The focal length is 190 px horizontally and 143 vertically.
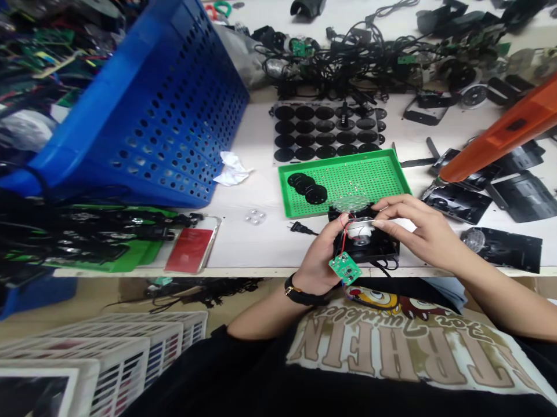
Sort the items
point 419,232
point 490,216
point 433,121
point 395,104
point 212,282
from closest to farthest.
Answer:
point 419,232, point 490,216, point 433,121, point 395,104, point 212,282

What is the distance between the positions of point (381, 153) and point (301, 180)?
18.7cm

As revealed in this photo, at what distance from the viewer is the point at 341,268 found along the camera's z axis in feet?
0.643

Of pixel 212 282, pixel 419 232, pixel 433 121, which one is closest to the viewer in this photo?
pixel 419 232

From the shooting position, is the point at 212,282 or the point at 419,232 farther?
the point at 212,282

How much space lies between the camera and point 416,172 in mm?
329

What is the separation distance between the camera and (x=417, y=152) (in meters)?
0.331

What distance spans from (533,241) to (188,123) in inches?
24.49

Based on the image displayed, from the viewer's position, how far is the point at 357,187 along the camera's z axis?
35.5 cm

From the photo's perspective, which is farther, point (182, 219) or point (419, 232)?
point (182, 219)

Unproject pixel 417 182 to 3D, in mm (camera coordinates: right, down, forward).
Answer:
(277, -71, 319)

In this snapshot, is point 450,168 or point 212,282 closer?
point 450,168

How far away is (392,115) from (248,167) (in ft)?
1.238

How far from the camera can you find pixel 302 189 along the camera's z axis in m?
0.398

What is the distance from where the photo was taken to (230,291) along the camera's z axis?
92.6cm

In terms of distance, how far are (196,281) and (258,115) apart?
0.733 meters

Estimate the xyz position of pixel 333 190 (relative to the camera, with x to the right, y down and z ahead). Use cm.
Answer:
(11.1, -5.0, 37.3)

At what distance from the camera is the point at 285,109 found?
478mm

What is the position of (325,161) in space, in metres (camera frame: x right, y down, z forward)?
(0.097, -0.131, 0.385)

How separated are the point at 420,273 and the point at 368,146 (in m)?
0.361

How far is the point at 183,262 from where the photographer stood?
50.3cm

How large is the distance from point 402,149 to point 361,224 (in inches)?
10.65

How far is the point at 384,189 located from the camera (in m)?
0.335
